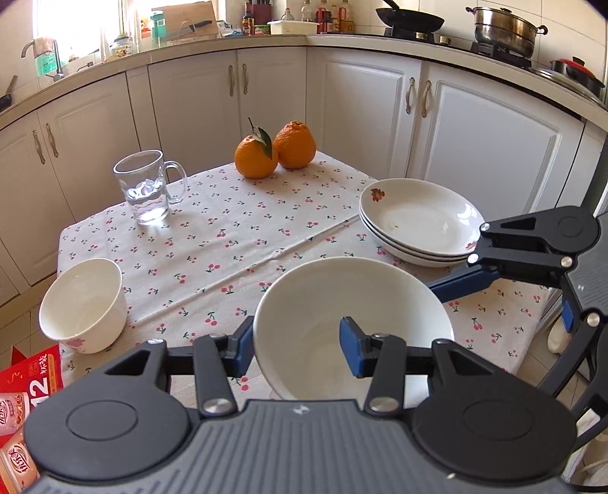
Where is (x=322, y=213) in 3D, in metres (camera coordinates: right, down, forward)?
(0.032, -0.062, 0.418)

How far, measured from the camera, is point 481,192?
821 mm

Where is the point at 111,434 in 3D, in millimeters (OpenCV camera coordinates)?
(-39, 37, 40)

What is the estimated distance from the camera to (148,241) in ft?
1.203

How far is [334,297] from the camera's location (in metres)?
0.180

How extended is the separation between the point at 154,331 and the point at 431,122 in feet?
3.353

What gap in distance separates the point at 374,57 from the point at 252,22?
827mm

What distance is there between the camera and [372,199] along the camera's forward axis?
15.43 inches

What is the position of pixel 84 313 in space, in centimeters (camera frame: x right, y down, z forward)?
(-25.2, 6.7, 25.4)

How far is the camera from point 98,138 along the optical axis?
2.617 ft

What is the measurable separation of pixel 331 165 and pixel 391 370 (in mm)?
522

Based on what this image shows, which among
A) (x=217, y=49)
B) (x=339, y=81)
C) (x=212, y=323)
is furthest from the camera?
(x=339, y=81)

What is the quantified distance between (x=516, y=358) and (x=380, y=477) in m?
0.301

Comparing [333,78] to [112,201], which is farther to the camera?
[333,78]

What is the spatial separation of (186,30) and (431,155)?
1.330 meters

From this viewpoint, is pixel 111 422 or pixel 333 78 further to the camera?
pixel 333 78

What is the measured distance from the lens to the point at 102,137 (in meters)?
0.806

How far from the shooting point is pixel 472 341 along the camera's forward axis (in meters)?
0.250

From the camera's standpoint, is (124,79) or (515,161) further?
(124,79)

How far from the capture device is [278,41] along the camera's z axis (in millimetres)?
976

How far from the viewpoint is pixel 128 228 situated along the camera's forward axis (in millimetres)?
387

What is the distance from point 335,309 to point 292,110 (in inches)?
53.11

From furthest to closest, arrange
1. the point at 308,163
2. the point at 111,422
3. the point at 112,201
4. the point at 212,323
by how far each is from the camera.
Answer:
the point at 112,201
the point at 308,163
the point at 212,323
the point at 111,422
